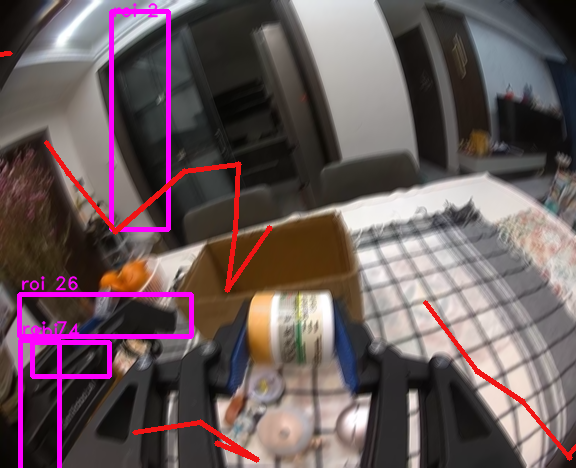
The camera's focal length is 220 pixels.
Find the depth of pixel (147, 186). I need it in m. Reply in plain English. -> Roughly 1.50 meters from the viewpoint.
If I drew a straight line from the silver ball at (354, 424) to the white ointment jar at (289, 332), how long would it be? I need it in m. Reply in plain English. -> About 0.20 meters apart.
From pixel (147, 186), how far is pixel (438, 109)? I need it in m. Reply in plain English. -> It comes to 3.40 meters.
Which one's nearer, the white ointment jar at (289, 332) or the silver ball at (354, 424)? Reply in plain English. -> Pretty sure it's the white ointment jar.
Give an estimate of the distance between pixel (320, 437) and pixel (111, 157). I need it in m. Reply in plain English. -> approx 2.08 meters
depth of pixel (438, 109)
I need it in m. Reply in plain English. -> 2.00 meters from the camera.
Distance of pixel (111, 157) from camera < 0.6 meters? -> Nope
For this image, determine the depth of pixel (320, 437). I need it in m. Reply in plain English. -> Close to 0.20 meters.
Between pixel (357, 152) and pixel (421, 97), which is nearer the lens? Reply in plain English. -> pixel (357, 152)
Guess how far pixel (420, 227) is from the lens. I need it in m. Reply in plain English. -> It's 0.48 meters away.
